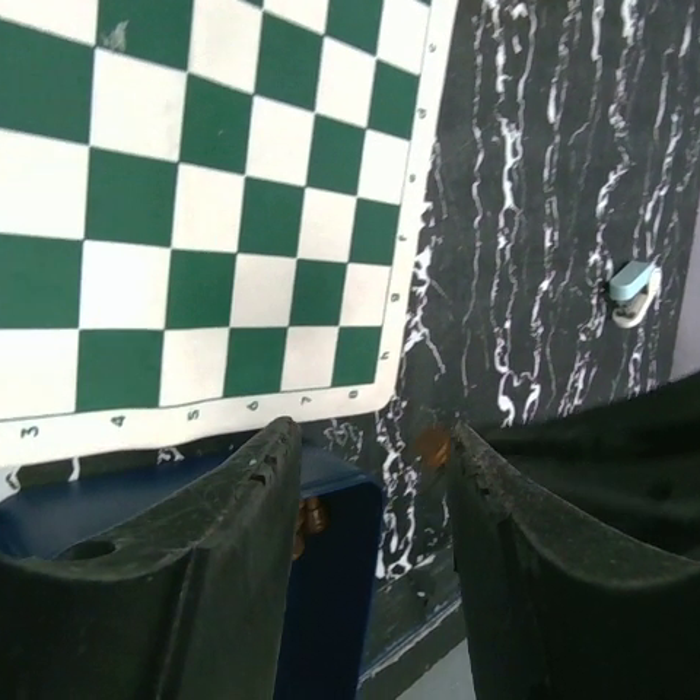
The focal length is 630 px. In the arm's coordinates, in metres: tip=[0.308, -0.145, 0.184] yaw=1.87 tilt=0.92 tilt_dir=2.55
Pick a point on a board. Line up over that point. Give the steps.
Board: pixel (98, 183)
Where the gripper would land: (83, 301)
Error right in the image ≈ 0.013 m
Error up in the image ≈ 0.047 m
Image right, in the arm's axes = (cos(yaw), sin(yaw)) = (cos(1.87), sin(1.87)) = (-0.295, 0.956)
Image up, in the arm's axes = (-sin(yaw), cos(yaw)) = (-0.956, -0.295)
Move = error right × image right + error up × image up = 0.013 × (-0.295, 0.956) + 0.047 × (-0.956, -0.295) = (-0.049, -0.001) m
Target = tip + move = (0.308, -0.145) + (-0.049, -0.001) = (0.259, -0.146) m
Length of the move = √((-0.049)² + (-0.001)²) = 0.049 m
Lined up before the move (within 0.02 m)? 0.049 ≥ 0.02, so no
